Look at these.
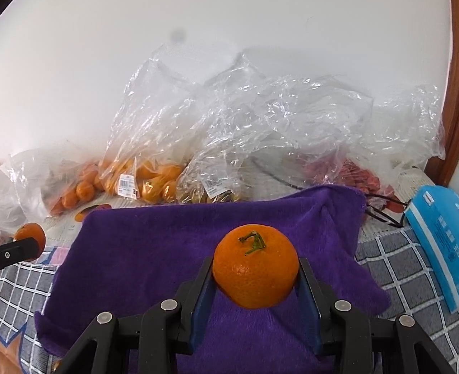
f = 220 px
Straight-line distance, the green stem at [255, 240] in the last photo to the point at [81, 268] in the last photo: 257 millimeters.
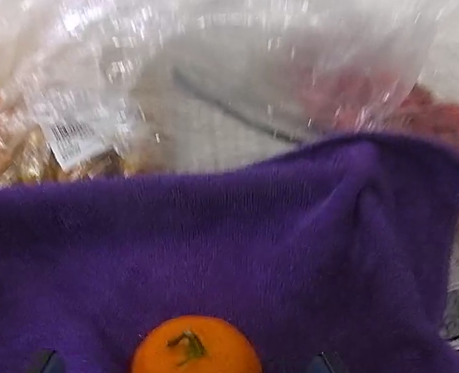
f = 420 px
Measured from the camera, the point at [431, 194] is 185 millimeters away.
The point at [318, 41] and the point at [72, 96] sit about 120 millimeters from each other.
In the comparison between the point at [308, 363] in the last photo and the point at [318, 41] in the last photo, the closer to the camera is the point at [308, 363] in the last photo.
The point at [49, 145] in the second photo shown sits 211 millimeters from the camera.
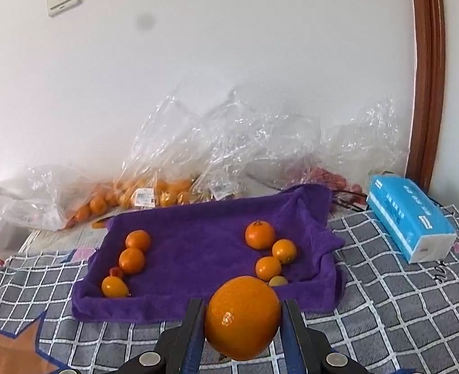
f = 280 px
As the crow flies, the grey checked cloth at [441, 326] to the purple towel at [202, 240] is 373 millimeters.
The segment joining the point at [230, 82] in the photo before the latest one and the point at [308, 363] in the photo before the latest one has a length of 130 millimeters.
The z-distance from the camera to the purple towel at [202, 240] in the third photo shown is 438 millimeters.
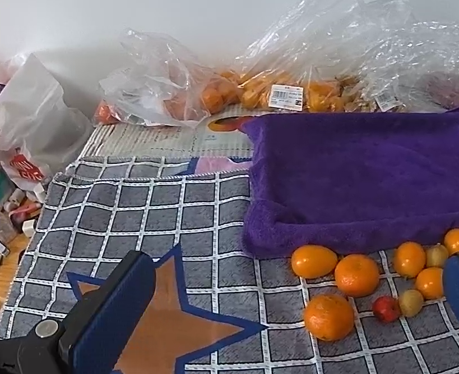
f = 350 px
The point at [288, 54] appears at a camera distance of 505 millimeters.
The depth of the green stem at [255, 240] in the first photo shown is 97 millimeters.
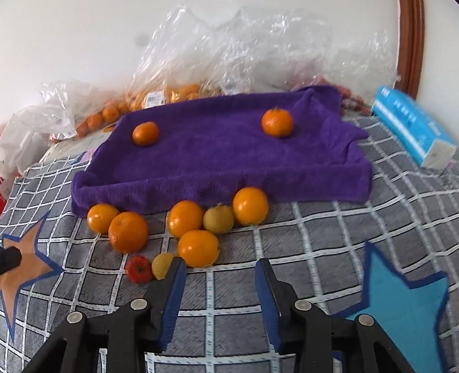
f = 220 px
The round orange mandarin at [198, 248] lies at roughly 162 millimeters from the camera.
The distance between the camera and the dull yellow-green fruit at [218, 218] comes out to 186 millimeters.
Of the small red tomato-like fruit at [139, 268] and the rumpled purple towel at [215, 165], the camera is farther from the rumpled purple towel.
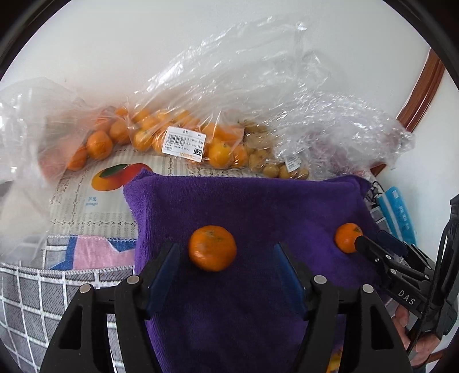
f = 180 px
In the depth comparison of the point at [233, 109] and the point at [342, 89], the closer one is the point at [233, 109].
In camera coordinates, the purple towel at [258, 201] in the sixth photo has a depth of 205 millimeters.
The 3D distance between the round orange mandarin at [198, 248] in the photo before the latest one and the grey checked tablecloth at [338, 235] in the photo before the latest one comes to 126 millimeters.
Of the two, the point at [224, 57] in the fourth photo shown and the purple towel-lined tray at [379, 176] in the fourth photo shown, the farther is the point at [224, 57] in the fourth photo shown.
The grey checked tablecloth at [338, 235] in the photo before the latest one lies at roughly 179 millimeters from the camera.
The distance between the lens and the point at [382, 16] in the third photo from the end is 479 millimeters.
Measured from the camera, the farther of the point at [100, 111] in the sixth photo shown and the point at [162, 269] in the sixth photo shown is the point at [100, 111] in the sixth photo shown.
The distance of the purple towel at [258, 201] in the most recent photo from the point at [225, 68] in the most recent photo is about 172 millimeters.
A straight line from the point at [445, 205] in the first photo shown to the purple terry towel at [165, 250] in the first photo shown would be 349 millimeters long.
